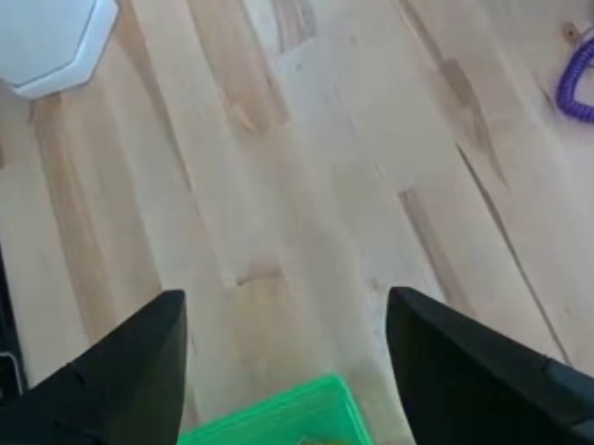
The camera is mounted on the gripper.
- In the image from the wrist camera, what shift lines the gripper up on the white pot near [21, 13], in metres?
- 0.168 m to the left, then 0.053 m up
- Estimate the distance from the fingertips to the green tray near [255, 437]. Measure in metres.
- 0.279 m
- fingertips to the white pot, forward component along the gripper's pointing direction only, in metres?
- 0.335 m
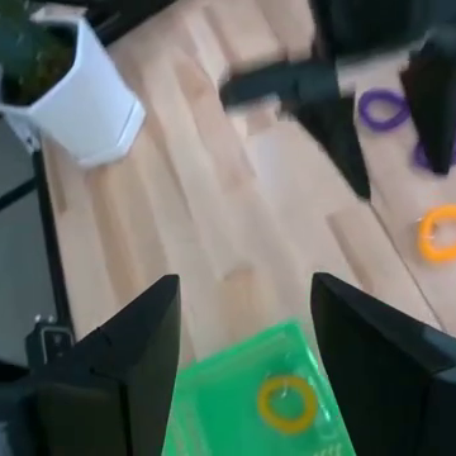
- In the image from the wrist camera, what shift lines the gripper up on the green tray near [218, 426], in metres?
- 0.007 m to the left, then 0.261 m down
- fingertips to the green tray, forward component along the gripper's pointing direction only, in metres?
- 0.204 m
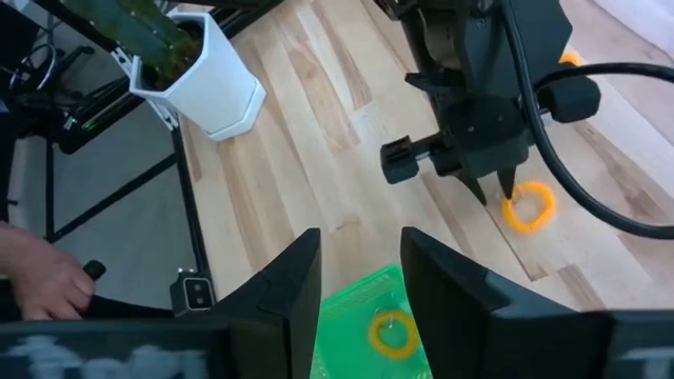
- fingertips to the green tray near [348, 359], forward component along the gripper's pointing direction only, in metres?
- 0.192 m
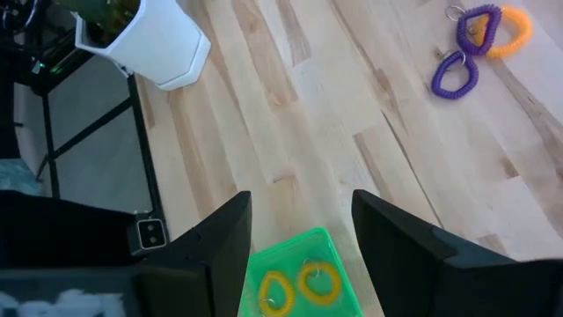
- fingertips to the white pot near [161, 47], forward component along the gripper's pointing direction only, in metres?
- 0.332 m
